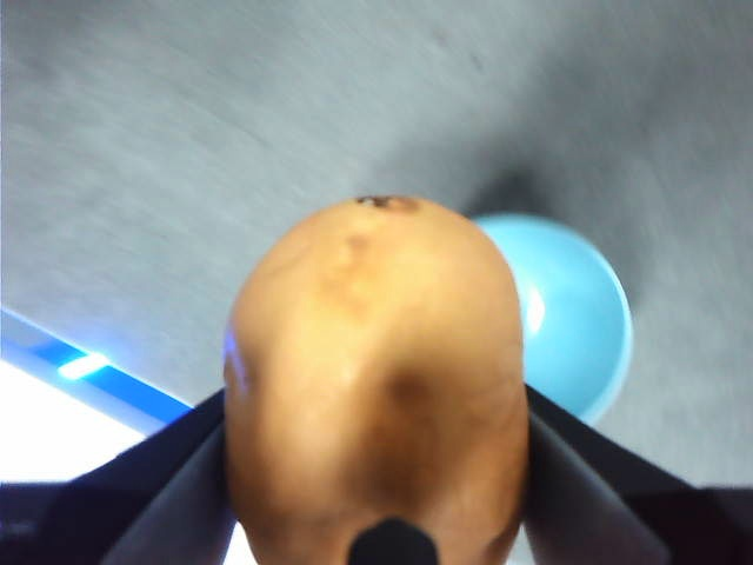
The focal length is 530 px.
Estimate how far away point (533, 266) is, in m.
0.29
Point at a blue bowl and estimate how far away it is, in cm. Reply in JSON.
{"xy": [571, 311], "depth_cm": 29.2}
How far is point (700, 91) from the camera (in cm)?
29.4
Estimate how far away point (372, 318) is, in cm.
7.9
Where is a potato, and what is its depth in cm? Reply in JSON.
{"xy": [377, 377], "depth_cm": 7.7}
